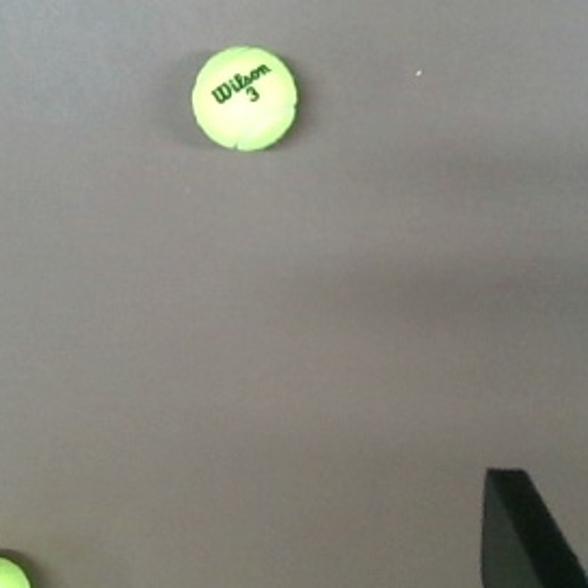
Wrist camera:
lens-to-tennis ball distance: 53.2 cm.
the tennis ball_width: 6.7 cm.
